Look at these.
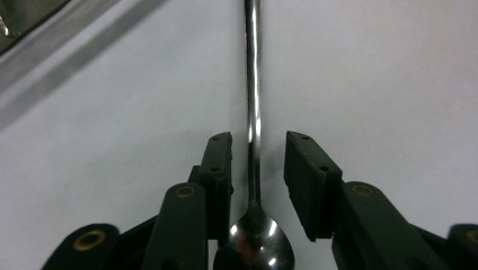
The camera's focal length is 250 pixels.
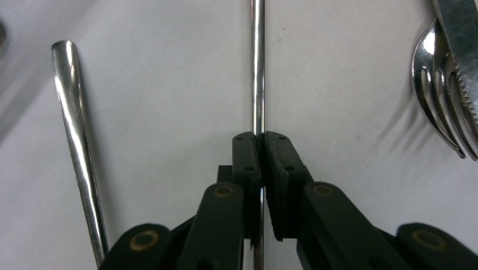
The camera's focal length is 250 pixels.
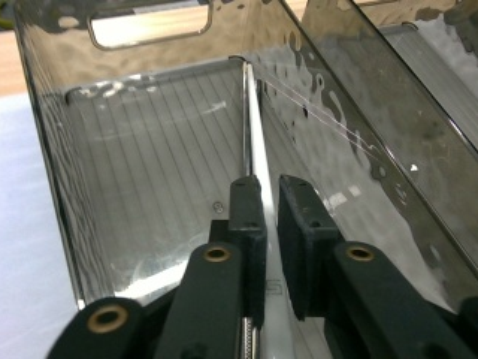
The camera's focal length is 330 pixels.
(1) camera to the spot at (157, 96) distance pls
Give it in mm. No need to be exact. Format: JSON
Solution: {"answer_mm": 253}
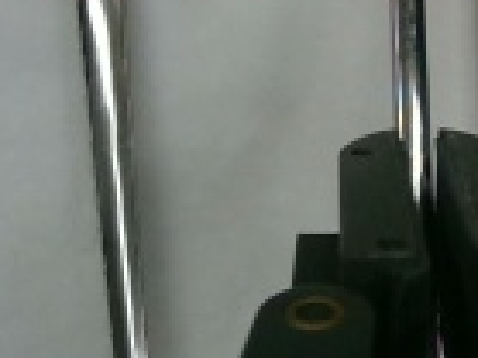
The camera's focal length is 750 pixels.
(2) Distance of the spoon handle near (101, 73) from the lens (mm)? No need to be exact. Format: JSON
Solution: {"answer_mm": 147}
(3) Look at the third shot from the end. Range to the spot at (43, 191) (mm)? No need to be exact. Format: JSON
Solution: {"answer_mm": 112}
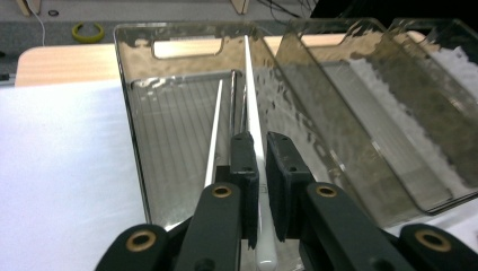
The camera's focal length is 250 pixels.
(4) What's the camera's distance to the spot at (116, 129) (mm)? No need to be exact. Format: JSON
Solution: {"answer_mm": 264}
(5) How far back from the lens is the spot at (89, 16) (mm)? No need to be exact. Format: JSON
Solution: {"answer_mm": 1390}
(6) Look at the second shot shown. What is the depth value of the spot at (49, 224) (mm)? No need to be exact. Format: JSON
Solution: {"answer_mm": 112}
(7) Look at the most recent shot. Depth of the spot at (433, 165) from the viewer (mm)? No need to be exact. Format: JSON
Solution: {"answer_mm": 319}
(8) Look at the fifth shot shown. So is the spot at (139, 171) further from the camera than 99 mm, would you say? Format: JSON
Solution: {"answer": true}
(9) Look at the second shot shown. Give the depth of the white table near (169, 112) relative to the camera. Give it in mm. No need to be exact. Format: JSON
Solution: {"answer_mm": 112}
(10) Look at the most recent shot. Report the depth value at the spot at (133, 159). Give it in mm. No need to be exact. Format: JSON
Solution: {"answer_mm": 249}
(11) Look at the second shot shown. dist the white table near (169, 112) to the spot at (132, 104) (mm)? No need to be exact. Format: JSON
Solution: {"answer_mm": 18}
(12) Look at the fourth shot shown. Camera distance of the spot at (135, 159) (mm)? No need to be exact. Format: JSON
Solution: {"answer_mm": 147}
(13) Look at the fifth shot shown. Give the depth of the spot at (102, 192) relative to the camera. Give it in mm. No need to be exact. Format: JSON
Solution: {"answer_mm": 225}
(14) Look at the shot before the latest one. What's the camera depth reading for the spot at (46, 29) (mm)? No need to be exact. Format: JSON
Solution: {"answer_mm": 151}
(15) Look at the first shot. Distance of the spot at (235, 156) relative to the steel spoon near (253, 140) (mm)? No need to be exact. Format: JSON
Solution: {"answer_mm": 14}
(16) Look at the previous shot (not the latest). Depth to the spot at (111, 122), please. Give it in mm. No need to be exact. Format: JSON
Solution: {"answer_mm": 146}
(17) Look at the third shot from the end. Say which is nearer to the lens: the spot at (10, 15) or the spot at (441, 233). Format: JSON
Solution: {"answer": "spot at (441, 233)"}
